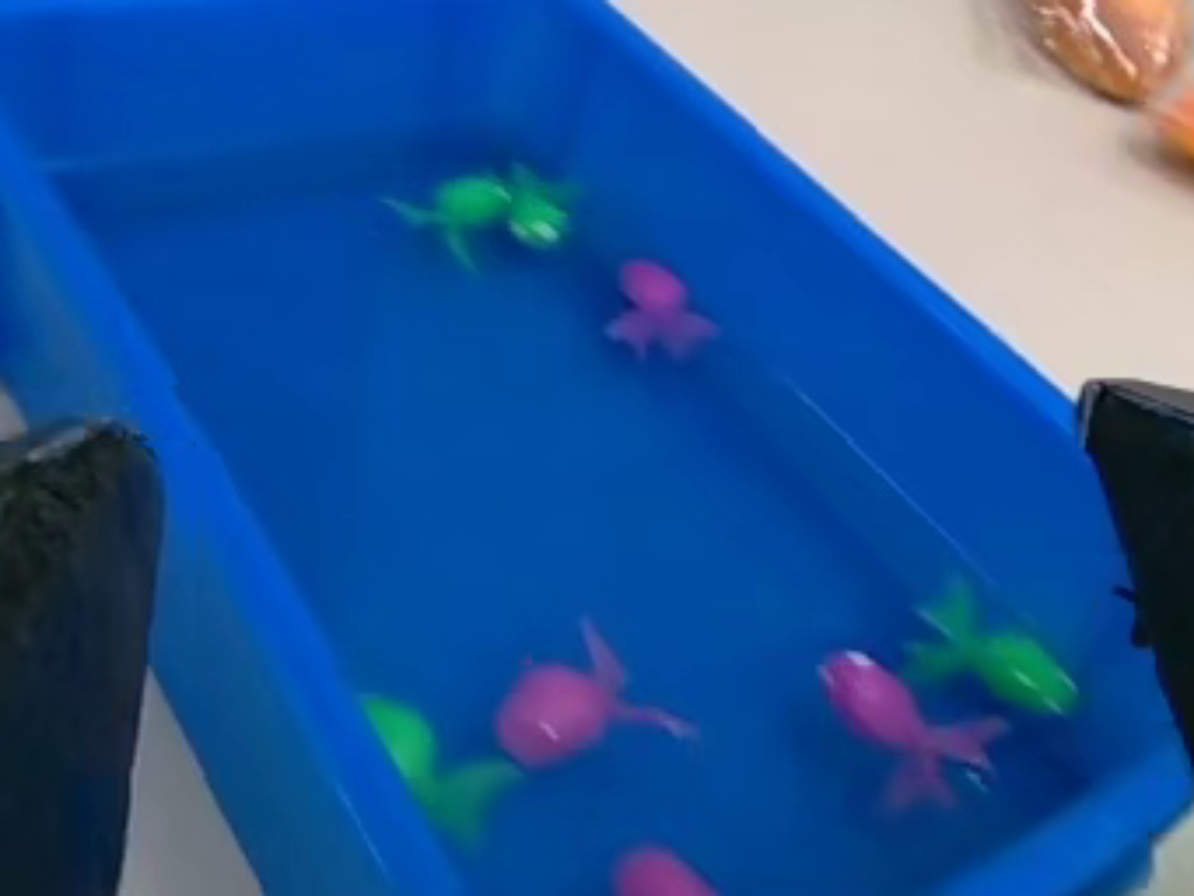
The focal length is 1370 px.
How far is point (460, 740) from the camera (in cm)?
26.5
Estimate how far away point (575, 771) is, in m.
0.27
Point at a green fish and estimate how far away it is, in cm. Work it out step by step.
Pixel: (1010, 663)
Endpoints: (922, 610), (1042, 712)
Apparent span = sqrt((1042 - 922)^2 + (712 - 610)^2) = 157 px
True span ≈ 3.5 cm
Depth = focal length * true span / apparent span = 1370 * 3.5 / 157 = 30.5 cm
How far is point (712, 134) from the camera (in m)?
0.36
